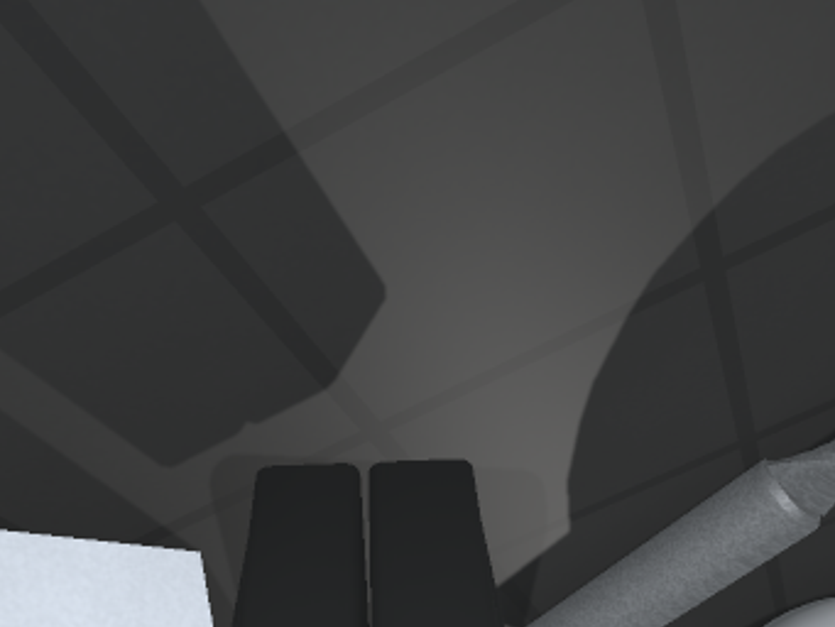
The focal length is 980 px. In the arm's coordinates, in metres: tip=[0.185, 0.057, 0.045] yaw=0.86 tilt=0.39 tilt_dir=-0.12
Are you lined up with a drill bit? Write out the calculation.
Drill bit: pixel (806, 486)
Going straight down, the gripper lands at: (344, 473)
Error right in the image ≈ 0.056 m
Error up in the image ≈ -0.016 m
Image right, in the arm's axes = (cos(yaw), sin(yaw)) = (cos(0.86), sin(0.86)) = (0.652, 0.758)
Image up, in the arm's axes = (-sin(yaw), cos(yaw)) = (-0.758, 0.652)
Move = error right × image right + error up × image up = 0.056 × (0.652, 0.758) + (-0.016) × (-0.758, 0.652) = (0.049, 0.032) m
New position = tip + move = (0.185, 0.057) + (0.049, 0.032) = (0.234, 0.089) m
Distance to move = √(0.049² + 0.032²) = 0.059 m
Lined up (within 0.02 m)? 0.059 ≥ 0.02, so no
